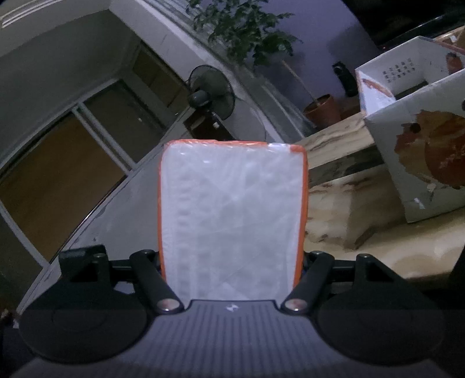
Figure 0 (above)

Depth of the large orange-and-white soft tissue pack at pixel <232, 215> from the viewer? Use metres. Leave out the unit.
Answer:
0.09
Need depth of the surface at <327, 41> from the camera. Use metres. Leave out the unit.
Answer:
1.21
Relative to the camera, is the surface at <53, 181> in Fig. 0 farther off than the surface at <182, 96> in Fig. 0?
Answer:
no
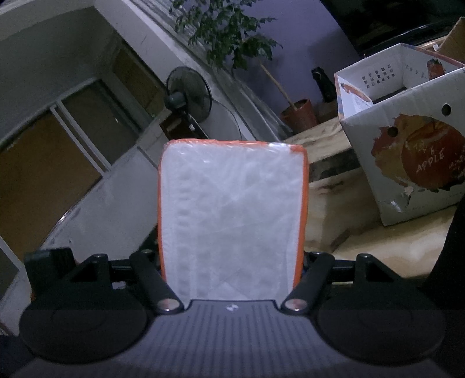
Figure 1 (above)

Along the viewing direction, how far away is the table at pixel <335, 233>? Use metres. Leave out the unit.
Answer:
0.38
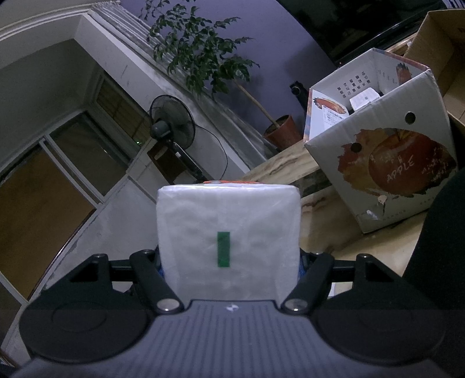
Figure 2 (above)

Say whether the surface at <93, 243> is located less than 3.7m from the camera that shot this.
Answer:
yes
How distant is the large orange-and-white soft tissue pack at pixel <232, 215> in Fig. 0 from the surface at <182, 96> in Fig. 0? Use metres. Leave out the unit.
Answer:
2.89
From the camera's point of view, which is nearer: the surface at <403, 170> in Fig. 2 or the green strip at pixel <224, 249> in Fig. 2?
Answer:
green strip at pixel <224, 249> in Fig. 2
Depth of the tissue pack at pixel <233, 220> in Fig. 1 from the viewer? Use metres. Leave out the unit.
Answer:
0.09
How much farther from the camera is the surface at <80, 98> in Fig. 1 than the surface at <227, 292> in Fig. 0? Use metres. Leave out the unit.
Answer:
2.21
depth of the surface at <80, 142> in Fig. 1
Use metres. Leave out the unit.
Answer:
2.21
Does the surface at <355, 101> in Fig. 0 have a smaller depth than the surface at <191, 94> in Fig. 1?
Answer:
yes
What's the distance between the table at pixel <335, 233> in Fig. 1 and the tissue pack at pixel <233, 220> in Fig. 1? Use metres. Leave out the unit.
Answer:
0.36
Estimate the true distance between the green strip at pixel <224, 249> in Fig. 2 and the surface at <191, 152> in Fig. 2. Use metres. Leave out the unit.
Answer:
1.64
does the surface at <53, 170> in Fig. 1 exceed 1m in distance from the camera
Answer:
yes
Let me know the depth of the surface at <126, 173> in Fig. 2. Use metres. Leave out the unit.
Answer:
2.63
